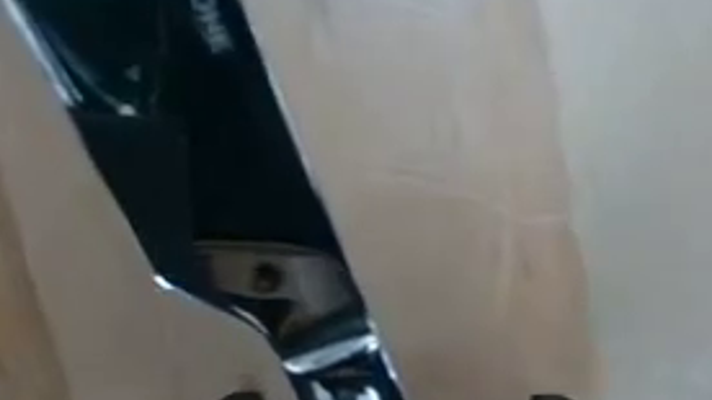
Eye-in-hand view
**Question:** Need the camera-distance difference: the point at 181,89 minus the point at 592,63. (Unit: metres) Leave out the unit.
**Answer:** -0.023

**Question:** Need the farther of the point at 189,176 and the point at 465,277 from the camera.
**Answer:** point at 465,277

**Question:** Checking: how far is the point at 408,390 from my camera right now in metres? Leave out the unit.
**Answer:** 0.109

